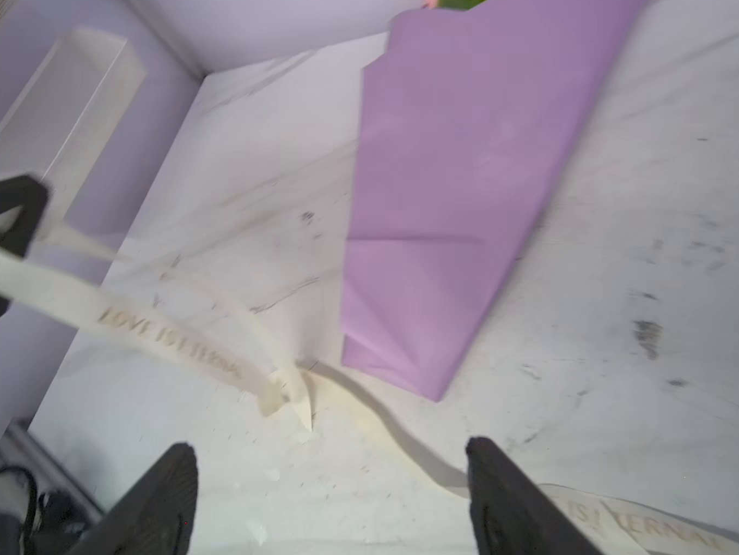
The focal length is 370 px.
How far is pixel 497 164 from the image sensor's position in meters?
0.362

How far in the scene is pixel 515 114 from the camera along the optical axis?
1.201 feet

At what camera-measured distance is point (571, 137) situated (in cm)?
34.5

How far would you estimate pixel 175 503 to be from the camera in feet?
0.269

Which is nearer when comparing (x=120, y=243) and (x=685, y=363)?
(x=685, y=363)

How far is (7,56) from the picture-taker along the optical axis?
0.473 metres

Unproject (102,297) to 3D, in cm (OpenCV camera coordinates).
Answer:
(-13.6, 1.0, 17.2)

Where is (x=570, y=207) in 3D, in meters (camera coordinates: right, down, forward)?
(0.180, -0.061, 0.354)

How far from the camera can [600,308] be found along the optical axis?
1.048ft

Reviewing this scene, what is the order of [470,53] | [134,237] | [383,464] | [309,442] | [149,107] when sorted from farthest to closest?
[149,107]
[134,237]
[470,53]
[309,442]
[383,464]

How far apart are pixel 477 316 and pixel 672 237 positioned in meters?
0.158

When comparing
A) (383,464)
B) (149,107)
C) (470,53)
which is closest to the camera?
(383,464)

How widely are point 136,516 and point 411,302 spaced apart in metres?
0.281

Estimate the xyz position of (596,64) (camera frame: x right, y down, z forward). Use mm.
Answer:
(206, -185, 351)

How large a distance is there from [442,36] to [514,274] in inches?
10.67

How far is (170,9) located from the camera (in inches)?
24.96

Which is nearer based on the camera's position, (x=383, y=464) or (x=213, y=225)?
(x=383, y=464)

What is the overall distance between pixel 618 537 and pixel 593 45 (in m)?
0.372

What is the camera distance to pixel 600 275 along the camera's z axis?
32.7 centimetres

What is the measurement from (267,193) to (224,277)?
0.131 m

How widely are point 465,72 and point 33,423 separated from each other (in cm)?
79.0

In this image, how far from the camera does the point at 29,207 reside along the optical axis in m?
0.179

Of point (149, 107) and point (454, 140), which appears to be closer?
point (454, 140)
